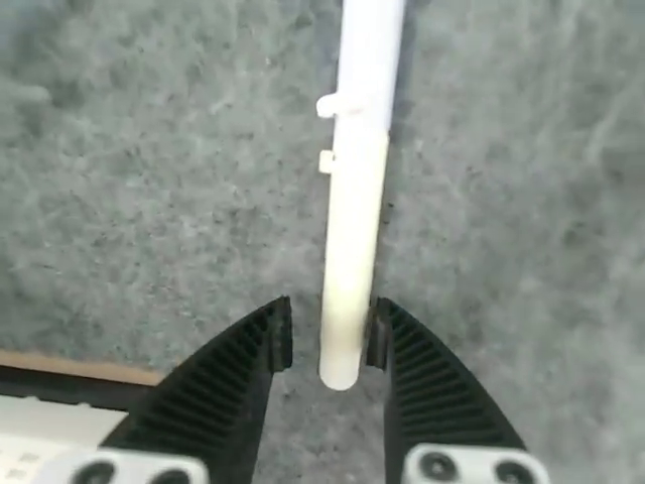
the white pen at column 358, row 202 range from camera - 109 millimetres.
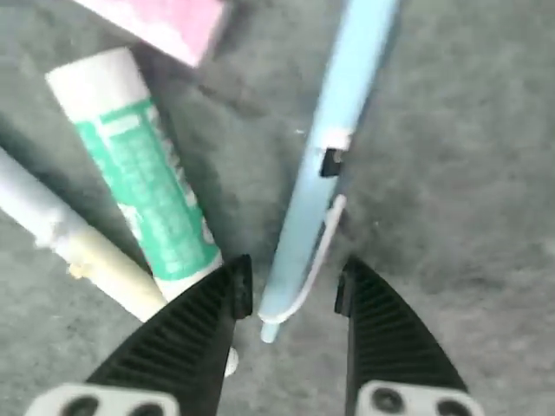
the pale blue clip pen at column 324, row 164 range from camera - 111 millimetres.
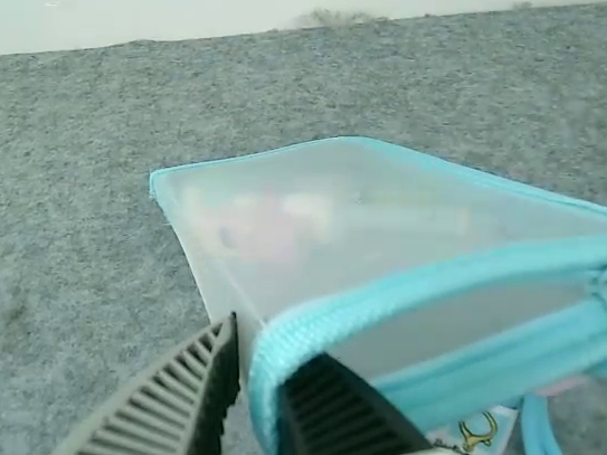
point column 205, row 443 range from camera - 93 millimetres.
